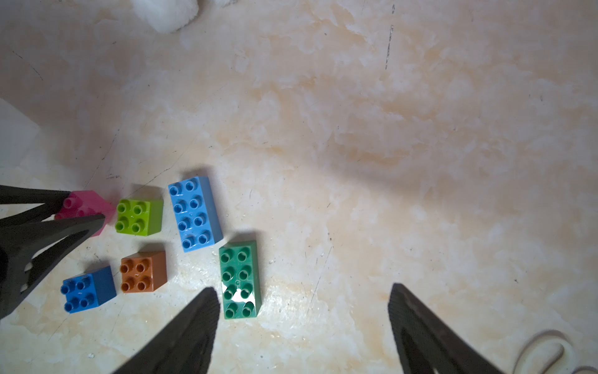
what's the forward distance to the dark blue brick seen at (87, 288) from the fingertips along the gripper's pointing direction
Don't use digits. Answer: eight centimetres
The dark blue brick seen at (87, 288) sits on which side of the fingers, left or right? Answer: left
Robot, is the long dark green brick seen at (240, 279) under 8 centimetres from your finger tips? Yes or no? Answer: no
